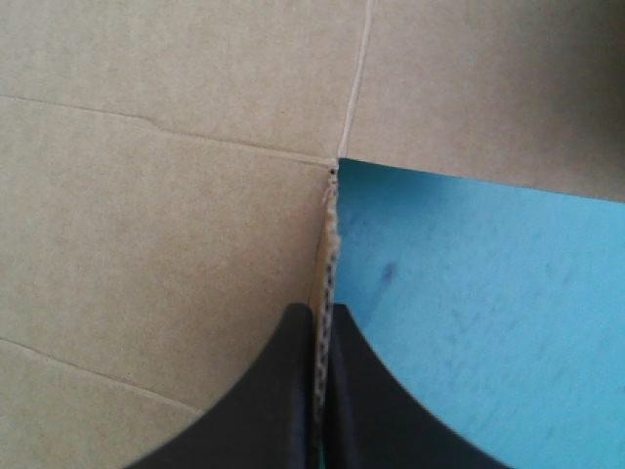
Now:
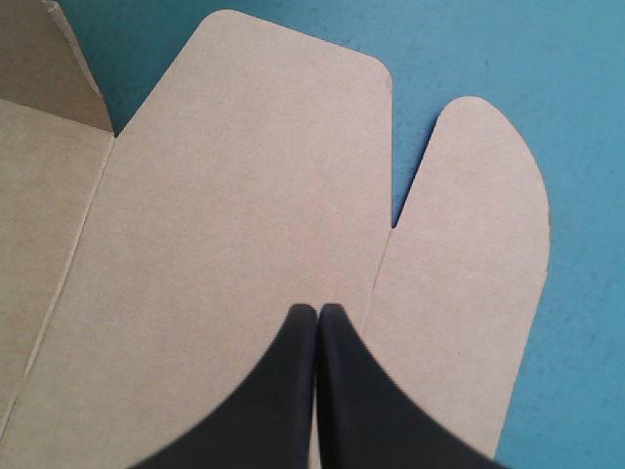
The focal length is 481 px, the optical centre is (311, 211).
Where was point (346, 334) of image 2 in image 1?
on the gripper
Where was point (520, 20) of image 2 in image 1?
out of view
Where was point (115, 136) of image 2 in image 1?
out of view
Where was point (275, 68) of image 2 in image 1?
out of view
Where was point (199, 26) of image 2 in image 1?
out of view
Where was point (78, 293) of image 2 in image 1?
out of view
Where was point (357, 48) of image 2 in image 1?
out of view
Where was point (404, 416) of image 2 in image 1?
on the gripper
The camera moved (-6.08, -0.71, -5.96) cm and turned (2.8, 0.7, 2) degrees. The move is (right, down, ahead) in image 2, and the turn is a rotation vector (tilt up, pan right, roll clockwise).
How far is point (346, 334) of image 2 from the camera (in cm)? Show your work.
Match in image 1: it moves with the camera, so can't triangulate
Estimated depth ≈ 10.1 cm
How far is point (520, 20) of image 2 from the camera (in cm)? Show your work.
Match in image 1: out of view, so can't triangulate
Estimated depth ≈ 31.8 cm
